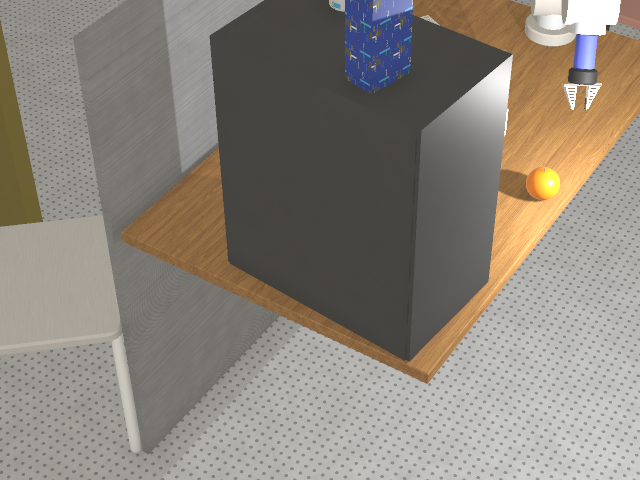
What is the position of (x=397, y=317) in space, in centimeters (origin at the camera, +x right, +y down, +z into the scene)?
(14.7, 14.7, 238.1)

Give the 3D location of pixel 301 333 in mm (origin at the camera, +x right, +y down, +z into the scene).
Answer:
(-53, 266, 3566)

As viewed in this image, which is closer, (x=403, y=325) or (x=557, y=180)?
(x=403, y=325)

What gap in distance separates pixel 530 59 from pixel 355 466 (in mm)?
1135

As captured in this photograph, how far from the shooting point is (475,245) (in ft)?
8.083

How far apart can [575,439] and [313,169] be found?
1351 millimetres

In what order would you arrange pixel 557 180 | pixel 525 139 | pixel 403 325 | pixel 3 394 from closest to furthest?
pixel 403 325 < pixel 557 180 < pixel 525 139 < pixel 3 394

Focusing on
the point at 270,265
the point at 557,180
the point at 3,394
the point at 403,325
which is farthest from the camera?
the point at 3,394

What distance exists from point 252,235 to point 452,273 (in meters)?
0.416

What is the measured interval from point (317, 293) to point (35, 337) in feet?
2.603

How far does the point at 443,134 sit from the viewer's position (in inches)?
84.19

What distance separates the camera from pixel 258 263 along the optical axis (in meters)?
2.585

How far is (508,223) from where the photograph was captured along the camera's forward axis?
274.0 cm

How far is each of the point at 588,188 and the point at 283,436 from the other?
1389 millimetres

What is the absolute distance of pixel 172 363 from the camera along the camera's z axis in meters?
3.182

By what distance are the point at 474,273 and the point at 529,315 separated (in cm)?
113.5

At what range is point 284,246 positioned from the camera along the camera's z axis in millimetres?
2492

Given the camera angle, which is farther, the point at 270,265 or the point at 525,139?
the point at 525,139

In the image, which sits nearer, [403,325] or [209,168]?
[403,325]

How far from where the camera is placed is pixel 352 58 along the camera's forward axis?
2134 millimetres

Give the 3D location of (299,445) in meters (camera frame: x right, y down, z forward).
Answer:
(-0.053, 0.535, 3.266)

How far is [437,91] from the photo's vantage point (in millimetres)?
2148

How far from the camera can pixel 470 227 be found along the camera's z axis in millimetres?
2405
